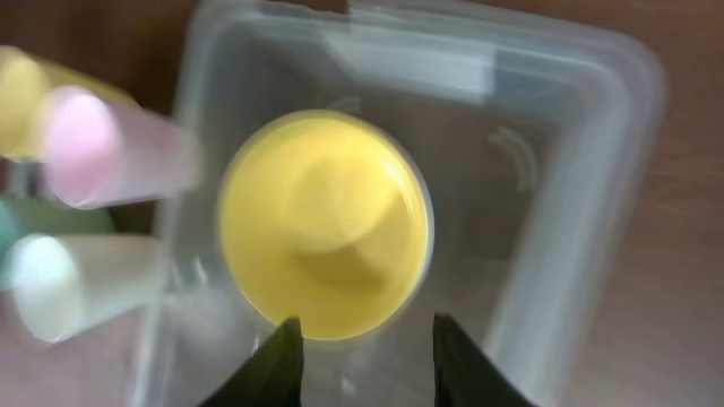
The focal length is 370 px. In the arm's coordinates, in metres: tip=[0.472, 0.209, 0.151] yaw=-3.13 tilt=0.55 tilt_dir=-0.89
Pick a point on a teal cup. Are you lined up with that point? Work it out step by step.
Teal cup: at (31, 215)
Where the gripper would land: (426, 272)
Gap right in the picture: about -0.307 m
Gap up in the picture: about 0.024 m
Picture right, in the arm's axes = (cos(yaw), sin(yaw)) = (cos(-3.13), sin(-3.13)) = (-1.000, -0.012)
Picture up, in the arm's axes = (-sin(yaw), cos(yaw)) = (0.012, -1.000)
Move = gap right * picture right + gap up * picture up = -0.307 * (-1.000, -0.012) + 0.024 * (0.012, -1.000) = (0.307, -0.020) m
New position = tip + move = (0.472, 0.209) + (0.307, -0.020) = (0.779, 0.189) m
Length of the move = sqrt(0.307^2 + (-0.020)^2) = 0.308 m
Lined up (within 0.02 m)? 0.308 >= 0.02, so no
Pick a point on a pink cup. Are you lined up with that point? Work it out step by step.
Pink cup: at (121, 158)
Where the gripper would land: (426, 272)
Gap right in the picture: about -0.193 m
Gap up in the picture: about 0.062 m
Picture right, in the arm's axes = (cos(yaw), sin(yaw)) = (cos(-3.13), sin(-3.13)) = (-1.000, -0.012)
Picture up, in the arm's axes = (-sin(yaw), cos(yaw)) = (0.012, -1.000)
Move = gap right * picture right + gap up * picture up = -0.193 * (-1.000, -0.012) + 0.062 * (0.012, -1.000) = (0.194, -0.060) m
New position = tip + move = (0.472, 0.209) + (0.194, -0.060) = (0.666, 0.149) m
Length of the move = sqrt(0.194^2 + (-0.060)^2) = 0.203 m
Lined up (within 0.02 m)? 0.203 >= 0.02, so no
